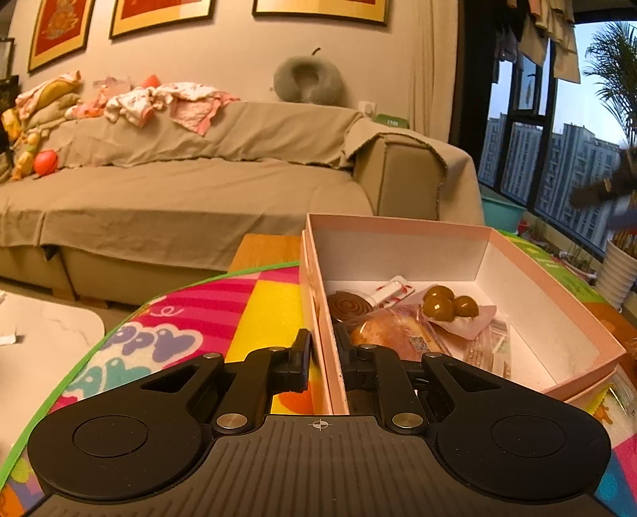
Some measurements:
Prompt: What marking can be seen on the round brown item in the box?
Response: A spiral

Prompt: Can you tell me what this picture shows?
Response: A black two-fingered gripper is at an open pink box holding several small items, on a colorful covering in a living room with a draped sofa and a window looking out on tall buildings.

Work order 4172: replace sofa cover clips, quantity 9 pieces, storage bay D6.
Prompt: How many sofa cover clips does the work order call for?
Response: 9 pieces

Prompt: The point at <213, 158> or the pink cardboard box at pixel <553, 286>, farther from camera?
Response: point at <213, 158>

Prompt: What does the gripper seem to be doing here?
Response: It seems to be putting items into the box or taking them out.

Prompt: Which object lies further away from the lens, the point at pixel <191, 318> or the covered sofa at pixel <191, 191>?
Response: covered sofa

